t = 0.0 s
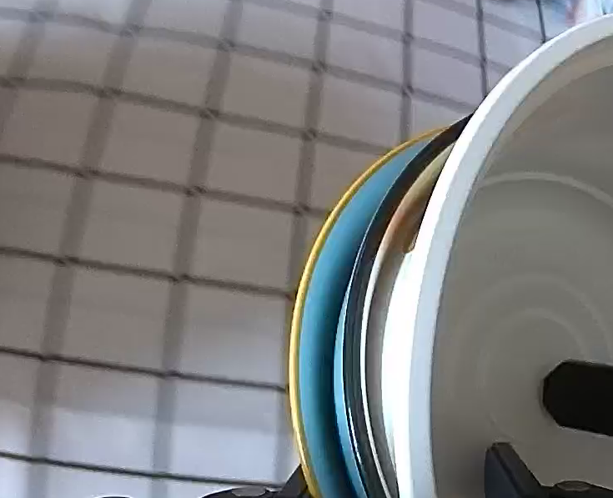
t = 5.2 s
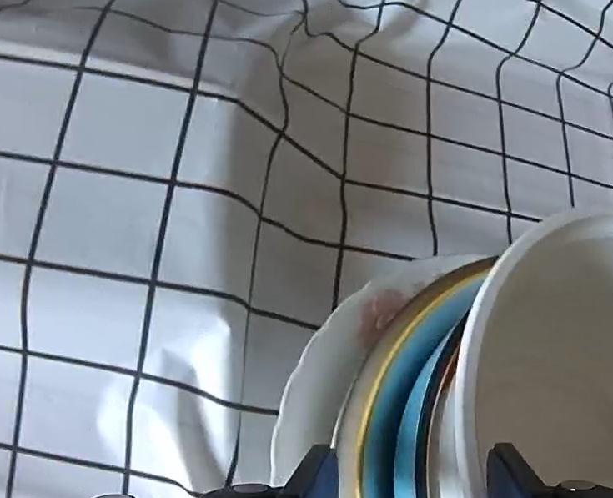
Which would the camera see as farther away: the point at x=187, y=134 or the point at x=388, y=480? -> The point at x=187, y=134.
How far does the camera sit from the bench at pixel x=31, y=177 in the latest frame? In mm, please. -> 225 mm.
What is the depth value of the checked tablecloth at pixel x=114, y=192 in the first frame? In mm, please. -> 256 mm.
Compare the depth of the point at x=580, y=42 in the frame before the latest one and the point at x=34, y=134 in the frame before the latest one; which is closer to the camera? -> The point at x=580, y=42 in the frame before the latest one.
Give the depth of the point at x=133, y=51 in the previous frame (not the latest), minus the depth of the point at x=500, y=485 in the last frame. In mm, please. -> 165 mm.
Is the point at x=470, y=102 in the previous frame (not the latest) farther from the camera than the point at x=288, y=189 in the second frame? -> Yes.
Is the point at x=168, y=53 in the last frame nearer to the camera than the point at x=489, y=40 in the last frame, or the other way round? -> The point at x=168, y=53 in the last frame.
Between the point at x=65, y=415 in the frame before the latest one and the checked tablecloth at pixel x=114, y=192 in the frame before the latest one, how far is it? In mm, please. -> 93 mm.
